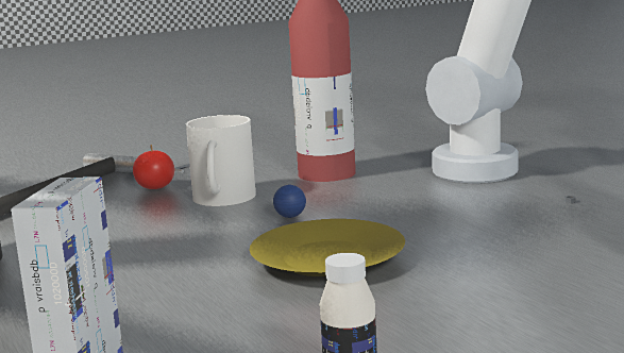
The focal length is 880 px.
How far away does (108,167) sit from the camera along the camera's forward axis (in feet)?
4.577

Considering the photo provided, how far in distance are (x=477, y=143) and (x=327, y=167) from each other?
220mm

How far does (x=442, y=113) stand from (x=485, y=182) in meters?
0.116

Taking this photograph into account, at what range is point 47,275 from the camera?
66.6 centimetres

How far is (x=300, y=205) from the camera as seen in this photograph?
1123mm

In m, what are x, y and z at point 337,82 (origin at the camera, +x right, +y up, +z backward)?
(0.037, 0.136, -1.263)

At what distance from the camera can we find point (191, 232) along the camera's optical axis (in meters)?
1.107

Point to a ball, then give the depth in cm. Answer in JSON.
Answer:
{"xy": [289, 201], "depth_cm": 111.6}

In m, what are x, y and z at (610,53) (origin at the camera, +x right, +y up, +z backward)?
(0.813, 0.334, -2.366)

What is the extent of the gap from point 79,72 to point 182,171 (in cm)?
131.2

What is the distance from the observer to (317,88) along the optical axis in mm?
1260

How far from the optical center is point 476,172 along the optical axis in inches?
48.63

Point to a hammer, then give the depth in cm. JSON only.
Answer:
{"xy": [94, 169], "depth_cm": 136.7}

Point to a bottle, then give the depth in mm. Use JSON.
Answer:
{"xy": [349, 334], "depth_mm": 657}

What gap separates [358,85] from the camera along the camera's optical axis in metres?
2.096

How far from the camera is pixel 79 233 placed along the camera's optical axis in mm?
685
